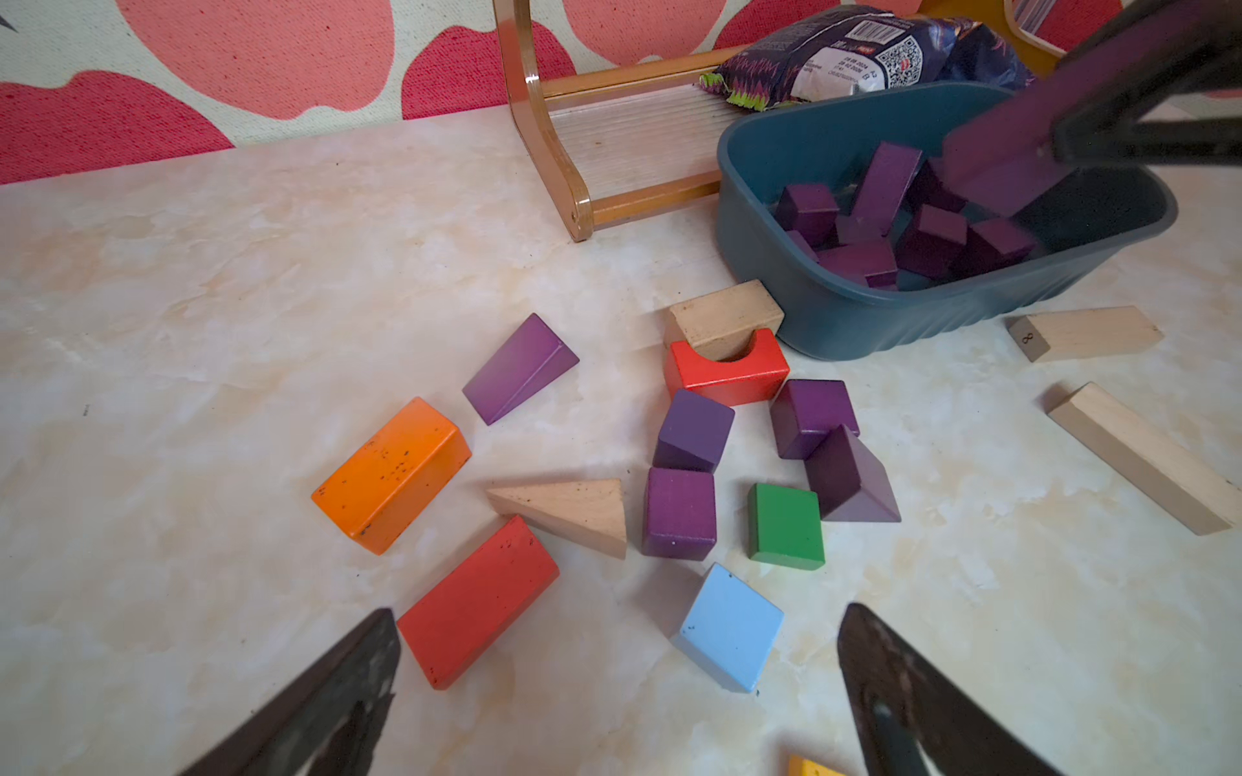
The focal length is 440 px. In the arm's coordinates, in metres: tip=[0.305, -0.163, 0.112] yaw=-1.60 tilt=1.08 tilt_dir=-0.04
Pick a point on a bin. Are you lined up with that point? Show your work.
Bin: at (839, 316)
Spot straight below the gripper: (608, 662)
Gap right in the picture: about 0.116 m
Gap up in the picture: about 0.138 m
Picture right, in the arm's axes = (cos(yaw), sin(yaw)) = (cos(-1.60), sin(-1.60)) = (-0.029, -1.000)
Picture up, in the arm's axes = (-sin(yaw), cos(yaw)) = (1.000, -0.029)
Move = gap right * picture right + gap up * picture up = 0.116 * (-0.029, -1.000) + 0.138 * (1.000, -0.029) = (0.135, -0.120) m
New position = tip + move = (0.305, -0.163) + (0.135, -0.120) = (0.440, -0.283) m
Distance to move = sqrt(0.135^2 + (-0.120)^2) = 0.181 m
Lined up (within 0.02 m)? 0.181 >= 0.02, so no
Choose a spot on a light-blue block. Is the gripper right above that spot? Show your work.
Light-blue block: at (728, 628)
Spot straight below the gripper: (608, 662)
Gap right in the picture: about 0.044 m
Gap up in the picture: about 0.008 m
Picture right, in the arm's axes = (cos(yaw), sin(yaw)) = (cos(-1.60), sin(-1.60)) = (-0.029, -1.000)
Picture up, in the arm's axes = (-sin(yaw), cos(yaw)) = (1.000, -0.029)
Move = gap right * picture right + gap up * picture up = 0.044 * (-0.029, -1.000) + 0.008 * (1.000, -0.029) = (0.007, -0.044) m
New position = tip + move = (0.305, -0.163) + (0.007, -0.044) = (0.312, -0.207) m
Distance to move = sqrt(0.007^2 + (-0.044)^2) = 0.045 m
Lined up (within 0.02 m)? 0.045 >= 0.02, so no
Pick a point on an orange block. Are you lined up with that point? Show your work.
Orange block: at (393, 474)
Spot straight below the gripper: (608, 662)
Gap right in the picture: about -0.095 m
Gap up in the picture: about 0.063 m
Picture right, in the arm's axes = (cos(yaw), sin(yaw)) = (cos(-1.60), sin(-1.60)) = (-0.029, -1.000)
Picture up, in the arm's axes = (-sin(yaw), cos(yaw)) = (1.000, -0.029)
Move = gap right * picture right + gap up * picture up = -0.095 * (-0.029, -1.000) + 0.063 * (1.000, -0.029) = (0.066, 0.093) m
New position = tip + move = (0.305, -0.163) + (0.066, 0.093) = (0.371, -0.070) m
Distance to move = sqrt(0.066^2 + 0.093^2) = 0.114 m
Lined up (within 0.02 m)? 0.114 >= 0.02, so no
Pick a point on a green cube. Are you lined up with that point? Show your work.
Green cube: at (786, 528)
Spot straight below the gripper: (608, 662)
Gap right in the picture: about 0.079 m
Gap up in the picture: about 0.047 m
Picture right, in the arm's axes = (cos(yaw), sin(yaw)) = (cos(-1.60), sin(-1.60)) = (-0.029, -1.000)
Picture up, in the arm's axes = (-sin(yaw), cos(yaw)) = (1.000, -0.029)
Move = gap right * picture right + gap up * picture up = 0.079 * (-0.029, -1.000) + 0.047 * (1.000, -0.029) = (0.045, -0.080) m
New position = tip + move = (0.305, -0.163) + (0.045, -0.080) = (0.350, -0.243) m
Distance to move = sqrt(0.045^2 + (-0.080)^2) = 0.092 m
Lined up (within 0.02 m)? 0.092 >= 0.02, so no
